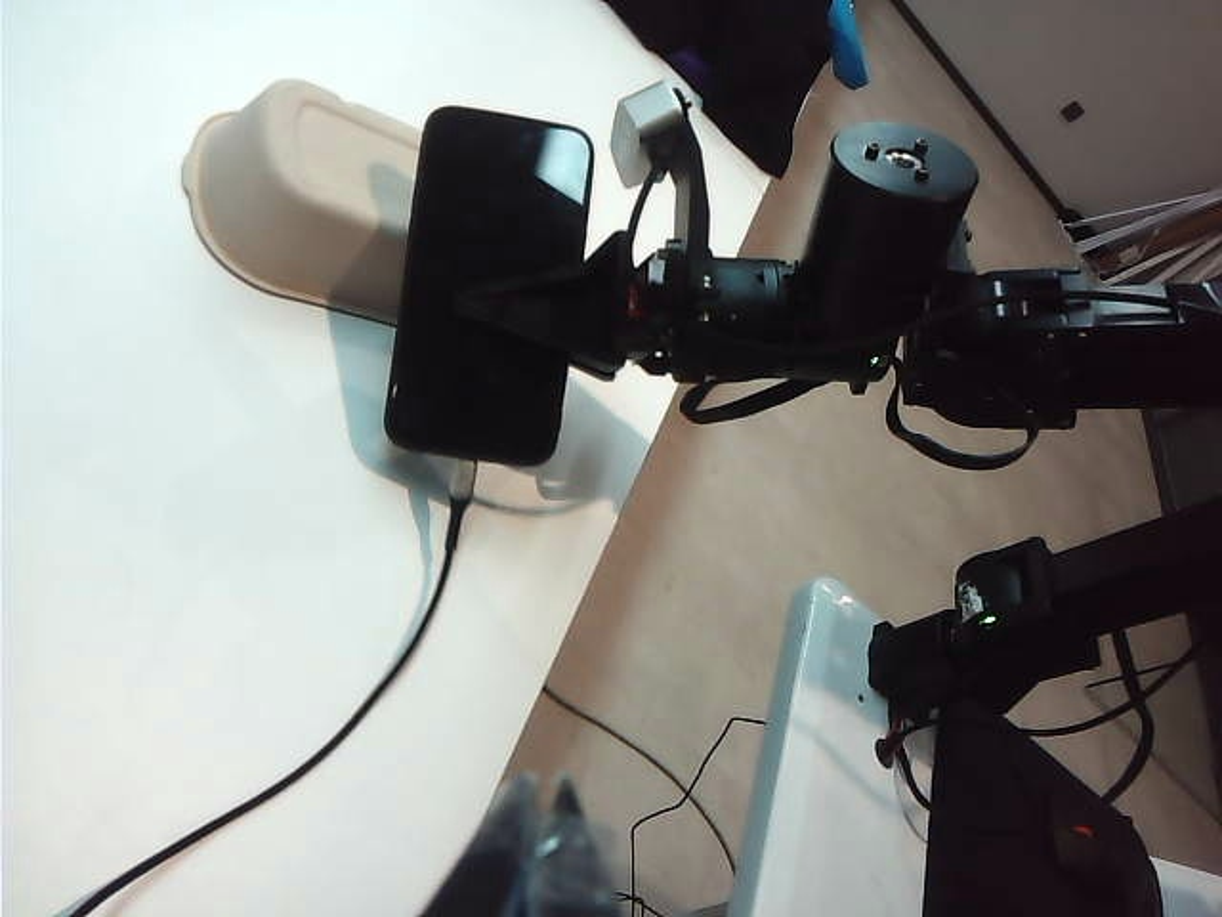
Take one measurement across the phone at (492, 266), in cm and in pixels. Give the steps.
Physical size ≈ 16.7 cm
Edge pixels: (467, 458), (512, 117)
Size in pixels = sqrt((512 - 467)^2 + (458 - 117)^2) = 344 px
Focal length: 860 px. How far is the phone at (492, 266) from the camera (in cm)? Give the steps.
Distance = focal length * physical size / size in pixels = 860 * 16.7 / 344 = 41.8 cm
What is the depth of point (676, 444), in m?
1.829
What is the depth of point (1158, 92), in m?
3.229
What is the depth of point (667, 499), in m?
1.730
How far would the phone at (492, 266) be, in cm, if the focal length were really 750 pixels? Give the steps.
Distance = focal length * physical size / size in pixels = 750 * 16.7 / 344 = 36.4 cm
